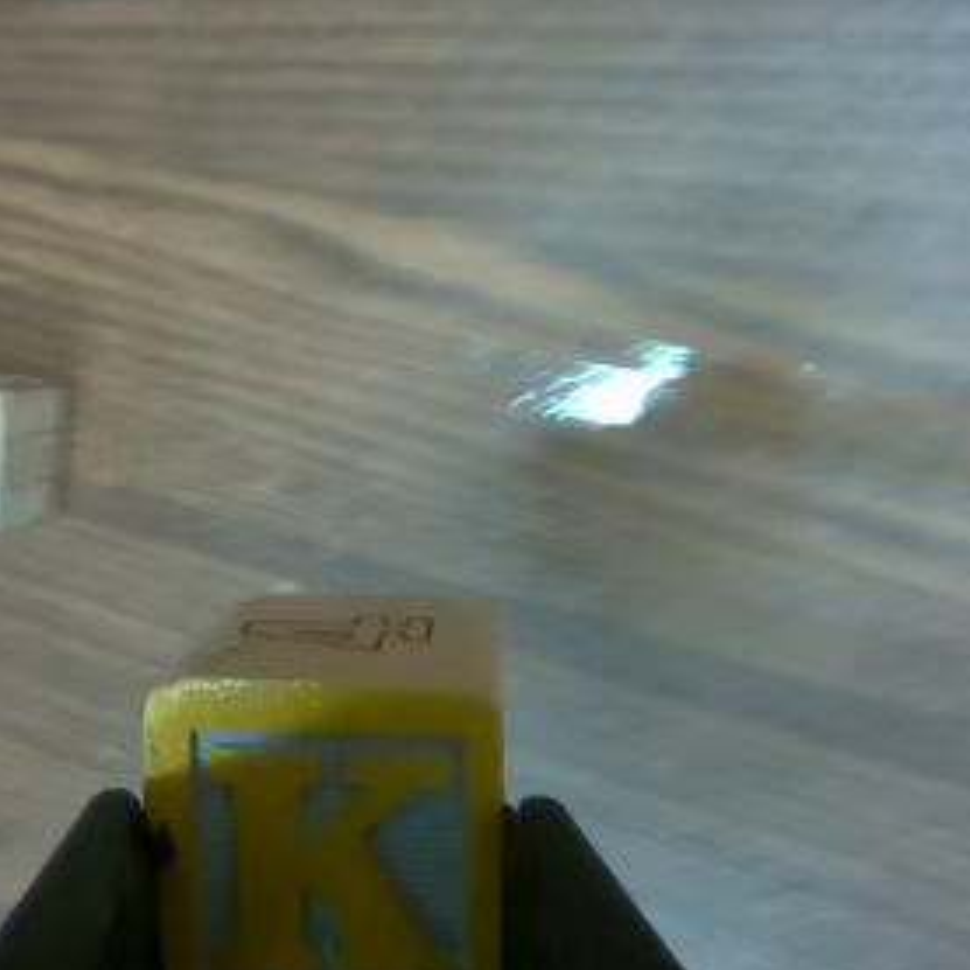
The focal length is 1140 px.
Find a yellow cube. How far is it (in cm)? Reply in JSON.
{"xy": [327, 723], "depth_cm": 8.5}
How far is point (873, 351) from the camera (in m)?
0.21
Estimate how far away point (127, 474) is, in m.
0.26
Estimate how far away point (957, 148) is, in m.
0.20
